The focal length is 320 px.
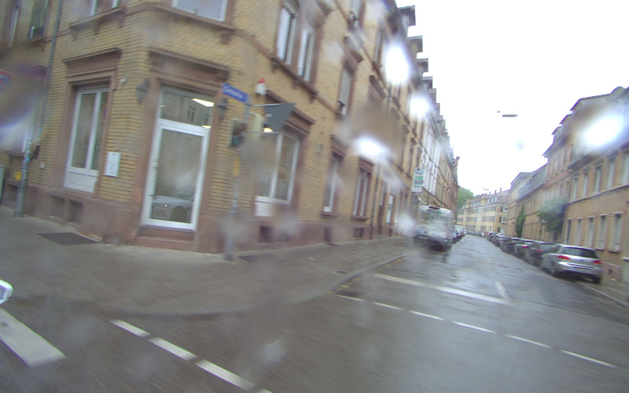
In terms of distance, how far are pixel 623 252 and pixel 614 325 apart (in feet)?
43.1

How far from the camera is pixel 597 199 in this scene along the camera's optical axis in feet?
68.7

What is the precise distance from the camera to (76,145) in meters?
8.49

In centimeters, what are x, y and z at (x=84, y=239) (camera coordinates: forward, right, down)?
(686, -491, 69)

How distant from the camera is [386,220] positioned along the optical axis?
20937mm

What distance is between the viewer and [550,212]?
29.6m

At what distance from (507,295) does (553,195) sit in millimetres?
32323

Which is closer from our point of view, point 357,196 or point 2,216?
point 2,216

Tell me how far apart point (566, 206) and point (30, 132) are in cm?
3479

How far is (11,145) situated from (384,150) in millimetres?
15980

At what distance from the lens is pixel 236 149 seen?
6.79 m

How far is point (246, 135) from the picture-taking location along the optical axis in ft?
22.9

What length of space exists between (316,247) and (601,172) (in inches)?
871

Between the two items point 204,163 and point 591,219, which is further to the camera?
point 591,219

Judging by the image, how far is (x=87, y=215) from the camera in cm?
706

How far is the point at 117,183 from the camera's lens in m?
6.80

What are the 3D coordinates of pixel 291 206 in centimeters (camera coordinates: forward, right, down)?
(1031, -79, 2)

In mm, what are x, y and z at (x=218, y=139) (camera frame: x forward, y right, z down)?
(7189, -2174, -1409)

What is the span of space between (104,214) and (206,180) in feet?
6.91

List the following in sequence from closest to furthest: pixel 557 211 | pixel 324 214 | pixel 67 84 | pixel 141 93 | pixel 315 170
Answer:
pixel 141 93
pixel 67 84
pixel 315 170
pixel 324 214
pixel 557 211

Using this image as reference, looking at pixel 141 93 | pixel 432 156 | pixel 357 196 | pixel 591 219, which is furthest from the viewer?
pixel 432 156

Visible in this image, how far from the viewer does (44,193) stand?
326 inches

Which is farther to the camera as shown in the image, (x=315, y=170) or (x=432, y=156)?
(x=432, y=156)
